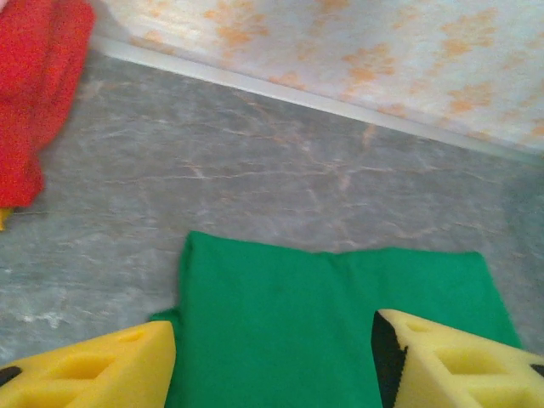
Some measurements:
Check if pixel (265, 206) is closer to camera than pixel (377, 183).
yes
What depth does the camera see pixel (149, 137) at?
0.267 m
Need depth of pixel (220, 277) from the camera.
0.231 m
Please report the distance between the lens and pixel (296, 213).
0.284 m
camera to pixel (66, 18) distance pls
0.254 m
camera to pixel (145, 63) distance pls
0.300 m
